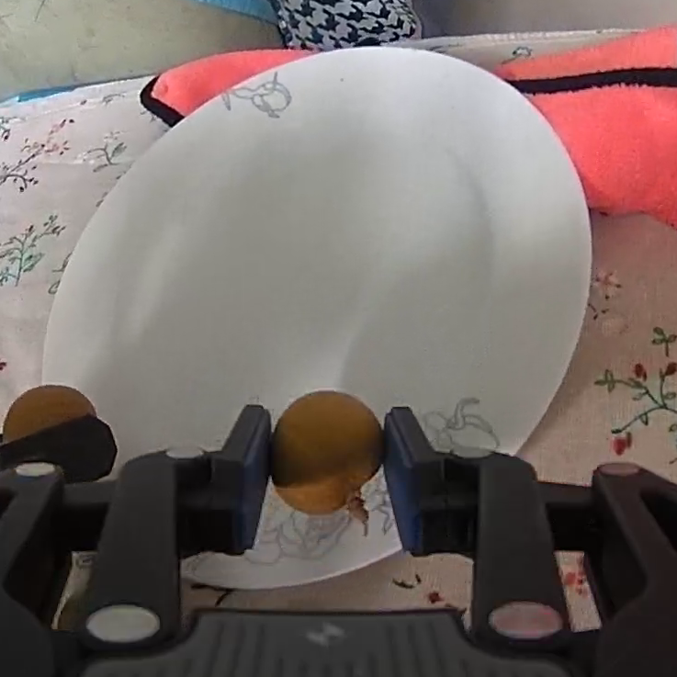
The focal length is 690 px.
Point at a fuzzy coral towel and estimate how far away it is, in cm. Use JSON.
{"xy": [666, 135], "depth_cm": 18.8}
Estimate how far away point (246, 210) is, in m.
0.265
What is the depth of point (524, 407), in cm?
16.9
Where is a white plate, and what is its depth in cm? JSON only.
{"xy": [370, 222], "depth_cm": 23.8}
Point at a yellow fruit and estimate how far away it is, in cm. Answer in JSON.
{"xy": [330, 438], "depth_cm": 12.9}
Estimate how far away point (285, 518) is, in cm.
18.2
